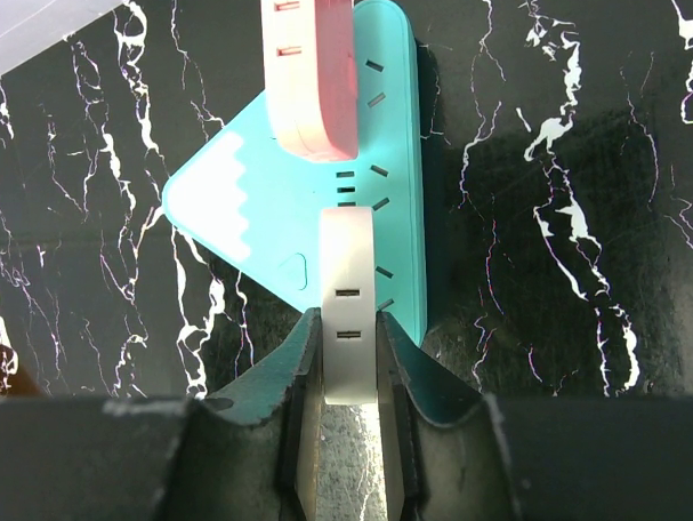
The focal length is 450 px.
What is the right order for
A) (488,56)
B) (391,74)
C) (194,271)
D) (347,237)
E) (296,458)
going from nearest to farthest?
1. (296,458)
2. (347,237)
3. (391,74)
4. (488,56)
5. (194,271)

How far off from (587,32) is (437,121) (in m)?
0.067

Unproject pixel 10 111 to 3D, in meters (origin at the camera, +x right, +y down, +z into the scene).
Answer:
(-0.241, -0.107, 0.323)

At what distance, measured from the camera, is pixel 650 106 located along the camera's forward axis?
169 millimetres

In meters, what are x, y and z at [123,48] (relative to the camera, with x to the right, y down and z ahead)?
(-0.136, -0.130, 0.274)

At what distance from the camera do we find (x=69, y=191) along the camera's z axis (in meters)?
0.307

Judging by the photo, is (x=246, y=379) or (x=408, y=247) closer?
(x=246, y=379)

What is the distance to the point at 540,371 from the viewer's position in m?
0.196

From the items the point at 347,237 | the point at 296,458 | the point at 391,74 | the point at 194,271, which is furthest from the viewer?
the point at 194,271

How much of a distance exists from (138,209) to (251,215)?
12.9 cm

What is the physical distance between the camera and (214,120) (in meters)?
0.252

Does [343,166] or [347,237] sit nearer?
[347,237]

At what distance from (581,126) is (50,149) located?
0.329 metres

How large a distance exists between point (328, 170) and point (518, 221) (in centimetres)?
8.6

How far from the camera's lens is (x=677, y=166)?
0.168 metres

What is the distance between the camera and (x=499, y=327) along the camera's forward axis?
20.1cm

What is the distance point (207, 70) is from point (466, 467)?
10.09 inches

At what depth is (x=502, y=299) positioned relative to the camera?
199 mm

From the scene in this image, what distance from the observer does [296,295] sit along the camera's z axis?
7.50 inches

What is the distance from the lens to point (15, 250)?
1.109 ft

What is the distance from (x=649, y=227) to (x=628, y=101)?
5.1cm

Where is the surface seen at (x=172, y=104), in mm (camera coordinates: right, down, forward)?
(-102, -91, 263)

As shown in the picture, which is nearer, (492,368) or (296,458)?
(296,458)
